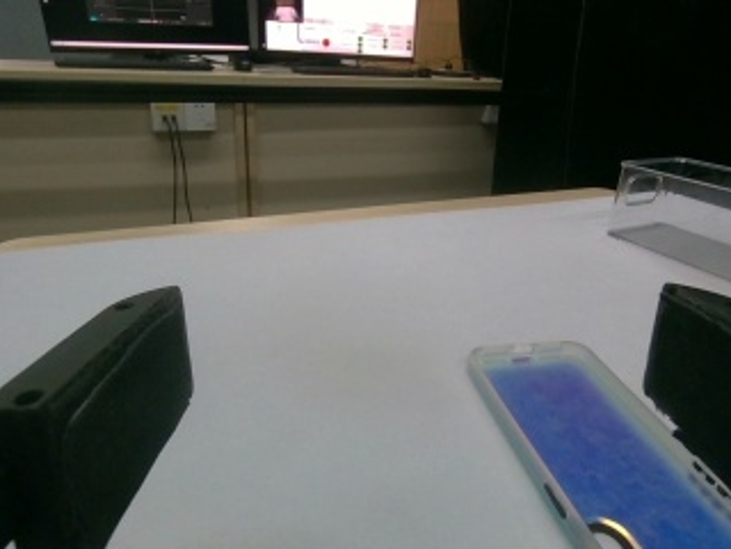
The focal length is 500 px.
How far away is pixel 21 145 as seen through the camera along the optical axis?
1210 millimetres

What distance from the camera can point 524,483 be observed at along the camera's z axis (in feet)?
0.673

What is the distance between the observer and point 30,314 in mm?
298

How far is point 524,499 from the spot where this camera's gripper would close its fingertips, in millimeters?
130

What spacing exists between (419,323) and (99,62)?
146.2 cm

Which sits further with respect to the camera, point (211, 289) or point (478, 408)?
point (211, 289)

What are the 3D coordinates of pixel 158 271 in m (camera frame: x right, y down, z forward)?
(-0.151, -0.002, 0.362)

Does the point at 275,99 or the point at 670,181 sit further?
the point at 275,99

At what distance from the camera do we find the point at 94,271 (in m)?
0.353

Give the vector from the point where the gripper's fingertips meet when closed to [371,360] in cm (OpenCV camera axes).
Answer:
(-0.8, 4.2, 16.7)

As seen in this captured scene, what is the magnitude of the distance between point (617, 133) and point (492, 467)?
1262 mm

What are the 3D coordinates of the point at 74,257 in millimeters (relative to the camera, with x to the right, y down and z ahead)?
(-219, -13, 370)

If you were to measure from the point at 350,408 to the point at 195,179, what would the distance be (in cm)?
134.5

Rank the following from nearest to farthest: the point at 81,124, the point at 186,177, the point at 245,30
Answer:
1. the point at 81,124
2. the point at 186,177
3. the point at 245,30

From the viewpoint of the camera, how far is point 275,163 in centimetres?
156.0

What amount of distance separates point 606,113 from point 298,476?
1.338 meters

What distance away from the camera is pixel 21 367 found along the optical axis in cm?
25.4

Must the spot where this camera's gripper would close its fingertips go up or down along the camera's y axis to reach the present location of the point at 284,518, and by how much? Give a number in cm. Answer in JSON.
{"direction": "down", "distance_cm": 8.4}

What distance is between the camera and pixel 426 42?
1.898 metres

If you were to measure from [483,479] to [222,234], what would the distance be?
0.309 m

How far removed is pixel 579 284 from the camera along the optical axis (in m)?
0.387

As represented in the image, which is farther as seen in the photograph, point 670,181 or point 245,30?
point 245,30

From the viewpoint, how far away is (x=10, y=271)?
344 millimetres

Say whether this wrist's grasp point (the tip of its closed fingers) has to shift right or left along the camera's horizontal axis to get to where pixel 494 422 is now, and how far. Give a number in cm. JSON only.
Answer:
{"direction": "right", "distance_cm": 5.1}

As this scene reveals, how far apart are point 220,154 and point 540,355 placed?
4.409ft

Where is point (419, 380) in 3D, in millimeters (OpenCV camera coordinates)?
(29, 57, 265)

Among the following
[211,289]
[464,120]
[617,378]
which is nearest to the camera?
[617,378]
